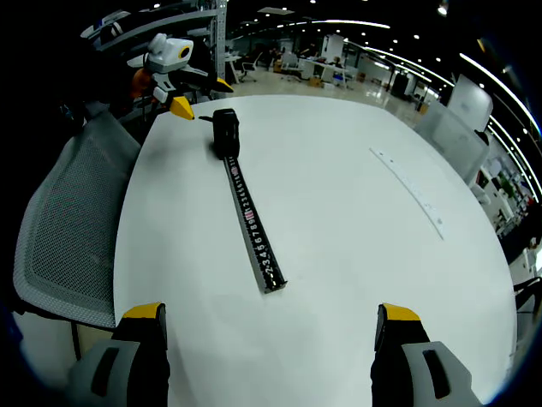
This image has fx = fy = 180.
Q: distance between the point at <240, 335> and the point at <345, 337> (centimetres)?
Answer:
roughly 11.8 cm
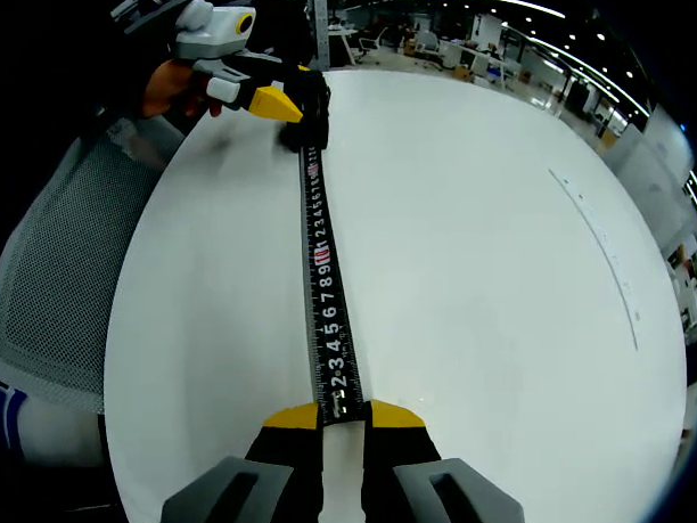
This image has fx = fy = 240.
Q: distance between the point at <518, 277> and the point at <296, 248> (centimetres)?
Answer:
roughly 17.1 cm
